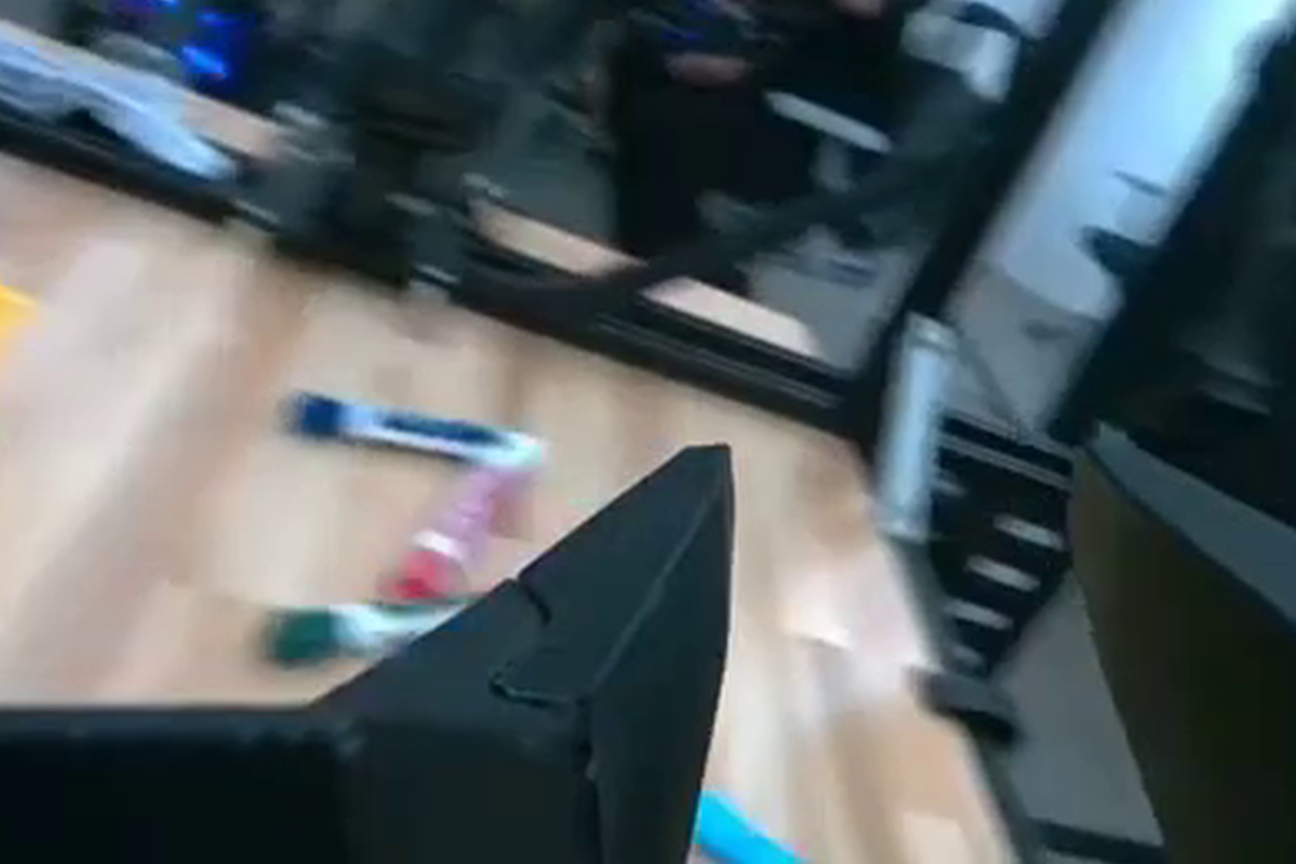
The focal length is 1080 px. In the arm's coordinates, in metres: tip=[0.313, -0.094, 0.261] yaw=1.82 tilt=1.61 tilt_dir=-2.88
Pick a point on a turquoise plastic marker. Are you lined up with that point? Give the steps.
Turquoise plastic marker: pixel (736, 845)
Going straight down, the gripper lands: below the picture
Error right in the picture: about 0.070 m
Error up in the picture: about 0.222 m
Picture right, in the arm's axes = (cos(yaw), sin(yaw)) = (cos(1.82), sin(1.82)) = (-0.247, 0.969)
Picture up, in the arm's axes = (-sin(yaw), cos(yaw)) = (-0.969, -0.247)
Move = error right * picture right + error up * picture up = 0.070 * (-0.247, 0.969) + 0.222 * (-0.969, -0.247) = (-0.232, 0.013) m
Goal = tip + move = (0.313, -0.094) + (-0.232, 0.013) = (0.081, -0.081) m
Distance to move = sqrt((-0.232)^2 + 0.013^2) = 0.232 m
Lined up (within 0.02 m)? 0.232 >= 0.02, so no
